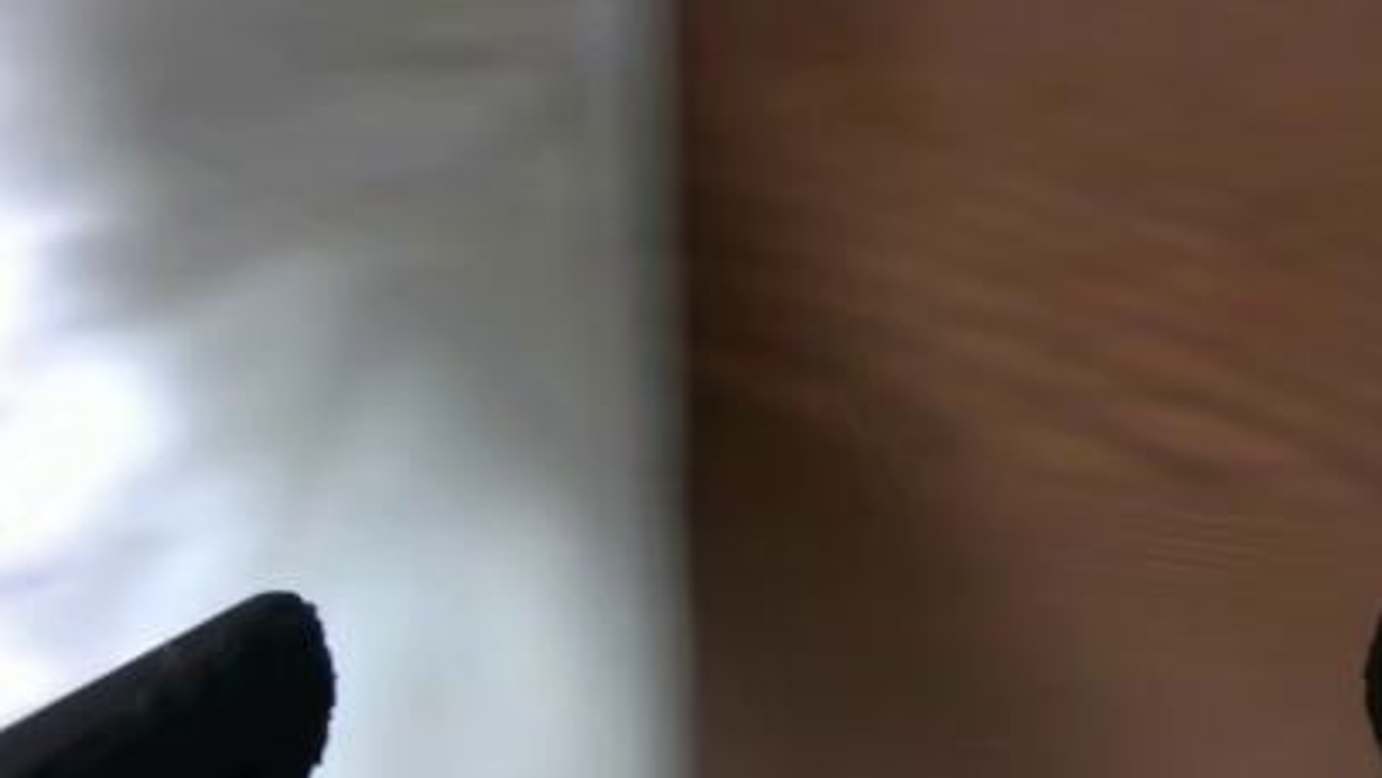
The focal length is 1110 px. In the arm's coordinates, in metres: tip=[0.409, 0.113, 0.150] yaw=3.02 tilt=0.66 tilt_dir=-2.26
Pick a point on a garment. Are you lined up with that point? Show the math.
Garment: at (213, 308)
Going straight down, the gripper lands at: (585, 478)
Gap right in the image ≈ -0.065 m
Gap up in the image ≈ 0.031 m
Image right, in the arm's axes = (cos(yaw), sin(yaw)) = (cos(3.02), sin(3.02)) = (-0.993, 0.121)
Image up, in the arm's axes = (-sin(yaw), cos(yaw)) = (-0.121, -0.993)
Move = gap right × image right + gap up × image up = -0.065 × (-0.993, 0.121) + 0.031 × (-0.121, -0.993) = (0.061, -0.039) m
New position = tip + move = (0.409, 0.113) + (0.061, -0.039) = (0.470, 0.074) m
Distance to move = √(0.061² + (-0.039)²) = 0.072 m
Lined up (within 0.02 m)? 0.072 ≥ 0.02, so no
